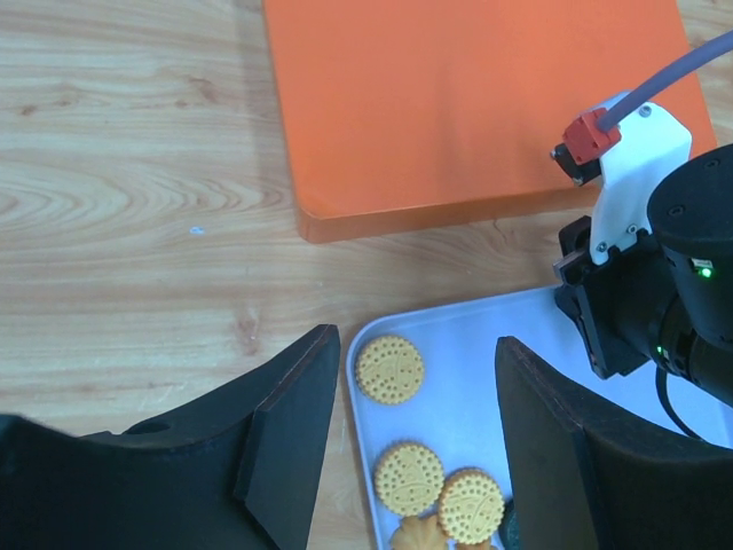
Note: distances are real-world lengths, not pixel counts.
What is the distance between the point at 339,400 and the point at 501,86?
244 mm

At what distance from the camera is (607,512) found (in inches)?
2.26

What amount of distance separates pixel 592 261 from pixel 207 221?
10.07 inches

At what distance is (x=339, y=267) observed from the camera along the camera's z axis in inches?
14.39

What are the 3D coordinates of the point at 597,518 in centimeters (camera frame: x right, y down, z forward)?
(3.0, 3.2, 6.0)

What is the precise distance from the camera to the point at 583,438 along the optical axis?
6.9cm

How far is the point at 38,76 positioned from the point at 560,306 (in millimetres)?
404

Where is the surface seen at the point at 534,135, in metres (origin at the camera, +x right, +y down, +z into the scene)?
(0.115, -0.095, 0.329)

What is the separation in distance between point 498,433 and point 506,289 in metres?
0.109

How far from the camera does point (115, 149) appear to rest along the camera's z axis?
1.181 ft

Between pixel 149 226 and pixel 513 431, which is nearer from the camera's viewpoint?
pixel 513 431

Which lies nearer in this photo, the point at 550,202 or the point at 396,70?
the point at 396,70

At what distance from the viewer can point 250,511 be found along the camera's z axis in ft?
0.251

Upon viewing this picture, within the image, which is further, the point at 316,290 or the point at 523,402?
the point at 316,290

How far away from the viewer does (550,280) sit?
38.5cm

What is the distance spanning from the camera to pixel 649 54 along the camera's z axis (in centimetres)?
35.6

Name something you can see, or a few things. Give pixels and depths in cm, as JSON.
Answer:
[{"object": "tray", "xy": [474, 345], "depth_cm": 36.6}]

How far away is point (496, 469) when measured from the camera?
0.351 m
